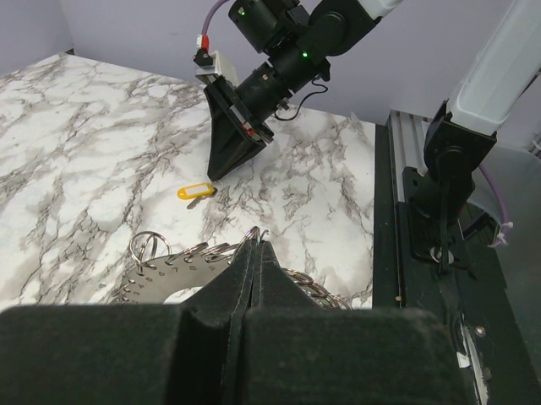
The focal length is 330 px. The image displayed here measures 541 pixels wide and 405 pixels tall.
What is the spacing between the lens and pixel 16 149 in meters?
0.468

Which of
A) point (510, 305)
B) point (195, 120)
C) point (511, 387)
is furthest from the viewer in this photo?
point (195, 120)

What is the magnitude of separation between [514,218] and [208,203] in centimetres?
45.7

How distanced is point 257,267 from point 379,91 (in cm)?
66.7

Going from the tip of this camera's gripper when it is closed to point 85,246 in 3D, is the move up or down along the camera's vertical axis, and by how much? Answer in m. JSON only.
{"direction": "down", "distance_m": 0.026}

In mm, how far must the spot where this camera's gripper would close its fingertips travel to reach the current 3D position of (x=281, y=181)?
348

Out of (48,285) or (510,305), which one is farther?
(510,305)

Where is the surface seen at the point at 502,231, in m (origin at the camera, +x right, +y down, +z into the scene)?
(0.324, 0.036, 0.462)

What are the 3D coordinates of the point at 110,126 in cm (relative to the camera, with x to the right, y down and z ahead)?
(-26.6, -13.1, 53.9)

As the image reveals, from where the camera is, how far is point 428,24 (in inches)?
23.06

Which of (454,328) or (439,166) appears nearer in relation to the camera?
(454,328)

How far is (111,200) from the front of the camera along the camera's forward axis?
16.52 inches

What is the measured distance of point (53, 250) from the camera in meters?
0.355

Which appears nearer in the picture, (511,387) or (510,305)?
(511,387)

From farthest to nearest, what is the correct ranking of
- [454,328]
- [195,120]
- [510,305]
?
[195,120] > [510,305] > [454,328]

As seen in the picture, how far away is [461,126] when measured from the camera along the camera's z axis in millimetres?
365

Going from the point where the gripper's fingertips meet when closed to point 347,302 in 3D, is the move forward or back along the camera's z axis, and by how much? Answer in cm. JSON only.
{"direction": "forward", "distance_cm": 20.6}

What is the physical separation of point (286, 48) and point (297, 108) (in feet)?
0.921

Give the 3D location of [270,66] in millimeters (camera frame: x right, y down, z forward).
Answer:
(-3, -175, 412)

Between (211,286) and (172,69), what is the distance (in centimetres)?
76.1

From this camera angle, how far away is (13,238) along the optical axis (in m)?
0.359

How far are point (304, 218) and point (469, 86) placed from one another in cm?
23.8

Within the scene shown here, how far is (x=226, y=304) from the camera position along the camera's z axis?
3.11 inches

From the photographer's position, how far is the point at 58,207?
40.0cm

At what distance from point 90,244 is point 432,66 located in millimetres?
652

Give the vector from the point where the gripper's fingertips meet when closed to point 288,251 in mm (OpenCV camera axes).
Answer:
(25, 35, 246)

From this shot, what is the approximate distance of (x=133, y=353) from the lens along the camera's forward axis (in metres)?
0.031
